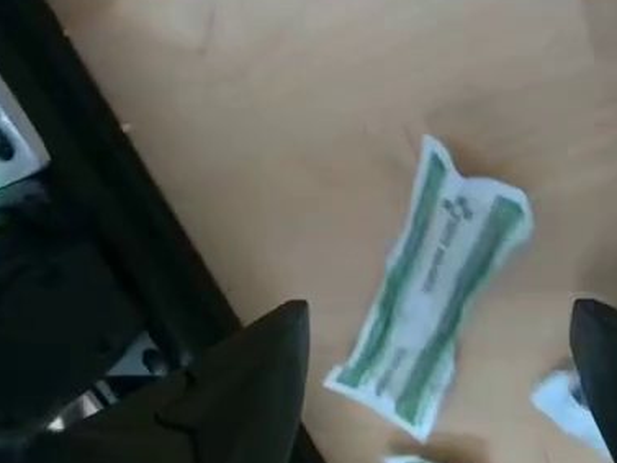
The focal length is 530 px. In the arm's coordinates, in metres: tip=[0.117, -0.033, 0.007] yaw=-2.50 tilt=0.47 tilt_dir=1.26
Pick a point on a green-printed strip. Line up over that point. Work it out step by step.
Green-printed strip: at (349, 377)
Where the gripper would land: (462, 267)
Offset right in the image ≈ -0.031 m
Offset up in the image ≈ -0.051 m
Image right, in the arm's axes = (cos(yaw), sin(yaw)) = (cos(-2.50), sin(-2.50)) = (-0.801, -0.598)
Image up, in the arm's axes = (-sin(yaw), cos(yaw)) = (0.598, -0.801)
Move = offset right · image right + offset up · image up = -0.031 · (-0.801, -0.598) + (-0.051) · (0.598, -0.801) = (-0.006, 0.059) m
New position = tip + move = (0.117, -0.033) + (-0.006, 0.059) = (0.111, 0.026) m
Distance to move = √((-0.006)² + 0.059²) = 0.059 m
Lined up to begin with (within 0.02 m)? 0.059 ≥ 0.02, so no
